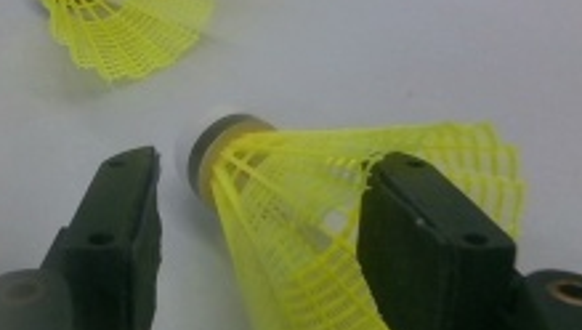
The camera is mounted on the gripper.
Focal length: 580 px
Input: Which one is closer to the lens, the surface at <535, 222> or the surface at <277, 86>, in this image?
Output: The surface at <535, 222>
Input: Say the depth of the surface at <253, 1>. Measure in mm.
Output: 232 mm
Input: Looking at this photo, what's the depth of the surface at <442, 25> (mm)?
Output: 226 mm
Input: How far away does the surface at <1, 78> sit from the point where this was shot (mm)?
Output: 192 mm
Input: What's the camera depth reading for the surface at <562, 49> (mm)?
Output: 219 mm
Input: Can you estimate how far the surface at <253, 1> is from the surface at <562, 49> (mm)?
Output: 114 mm
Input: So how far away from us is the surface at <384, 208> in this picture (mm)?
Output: 92 mm
